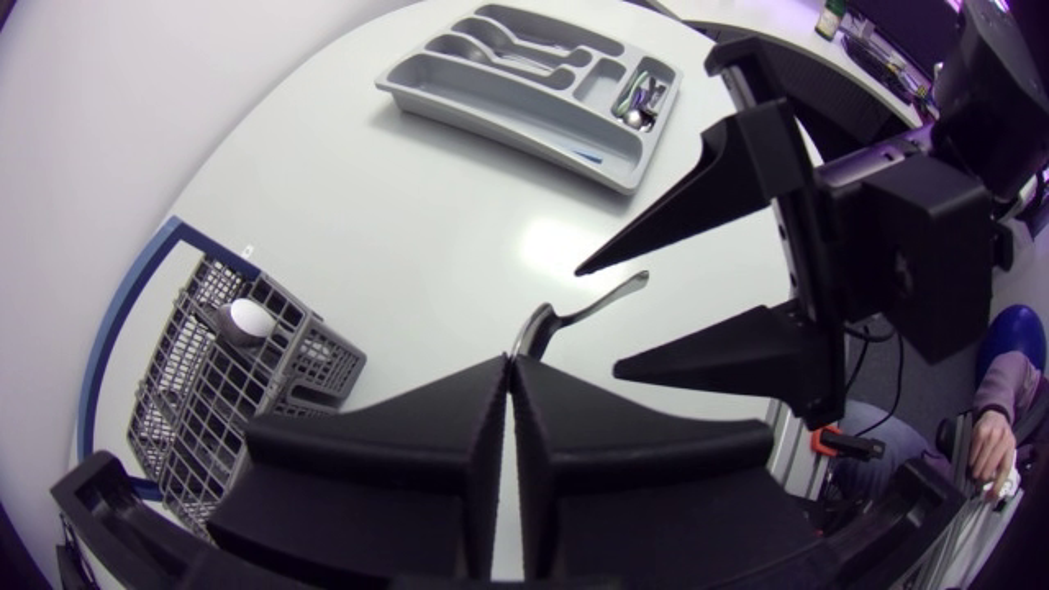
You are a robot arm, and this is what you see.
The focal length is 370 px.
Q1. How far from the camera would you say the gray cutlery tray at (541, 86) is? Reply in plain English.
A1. The gray cutlery tray at (541, 86) appears at a camera distance of 41.9 centimeters.

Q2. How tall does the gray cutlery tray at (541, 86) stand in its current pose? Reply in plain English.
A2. In this pose, the height of the gray cutlery tray at (541, 86) is 5.7 centimeters.

